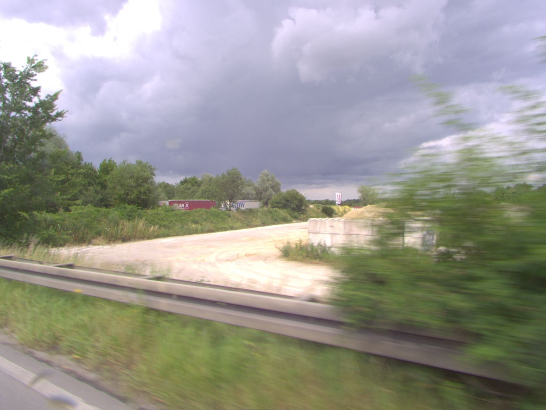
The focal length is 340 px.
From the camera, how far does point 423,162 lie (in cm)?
223

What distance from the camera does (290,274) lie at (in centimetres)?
1630

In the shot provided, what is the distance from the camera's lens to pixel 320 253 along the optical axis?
20.6 m

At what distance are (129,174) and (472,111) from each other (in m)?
52.1

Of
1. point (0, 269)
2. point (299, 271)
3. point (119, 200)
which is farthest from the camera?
point (119, 200)

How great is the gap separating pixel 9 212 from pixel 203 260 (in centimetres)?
1054

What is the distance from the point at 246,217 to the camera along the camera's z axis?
60875mm

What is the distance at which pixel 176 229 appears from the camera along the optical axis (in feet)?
143

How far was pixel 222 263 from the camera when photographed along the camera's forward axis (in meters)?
20.0

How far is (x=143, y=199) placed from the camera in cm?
5034

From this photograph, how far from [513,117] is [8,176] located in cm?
1536

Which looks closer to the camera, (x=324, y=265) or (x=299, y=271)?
(x=299, y=271)

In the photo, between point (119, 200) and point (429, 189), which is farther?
point (119, 200)

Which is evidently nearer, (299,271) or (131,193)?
(299,271)

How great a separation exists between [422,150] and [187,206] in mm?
60771

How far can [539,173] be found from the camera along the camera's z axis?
6.53 feet

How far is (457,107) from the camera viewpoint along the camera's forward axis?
103 inches

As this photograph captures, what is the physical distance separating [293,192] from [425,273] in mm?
63646

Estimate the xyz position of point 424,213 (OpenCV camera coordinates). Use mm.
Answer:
(1046, 60, 2395)

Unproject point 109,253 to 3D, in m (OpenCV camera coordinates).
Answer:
(-12.52, 3.58, 24.93)

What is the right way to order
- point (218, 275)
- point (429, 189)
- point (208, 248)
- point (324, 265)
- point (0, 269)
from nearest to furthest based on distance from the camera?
point (429, 189)
point (0, 269)
point (218, 275)
point (324, 265)
point (208, 248)

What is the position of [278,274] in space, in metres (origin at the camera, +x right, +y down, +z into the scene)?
(0.22, 3.23, 16.07)

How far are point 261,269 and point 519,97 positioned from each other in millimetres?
15993
